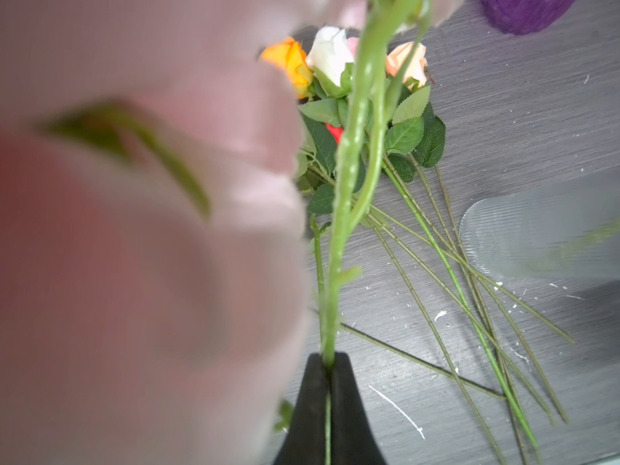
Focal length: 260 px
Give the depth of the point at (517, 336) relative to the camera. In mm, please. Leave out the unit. 288
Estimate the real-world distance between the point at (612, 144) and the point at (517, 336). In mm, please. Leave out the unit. 255
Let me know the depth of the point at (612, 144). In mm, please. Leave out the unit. 295
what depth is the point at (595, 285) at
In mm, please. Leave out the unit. 285
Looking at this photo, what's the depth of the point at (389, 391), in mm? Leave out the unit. 294
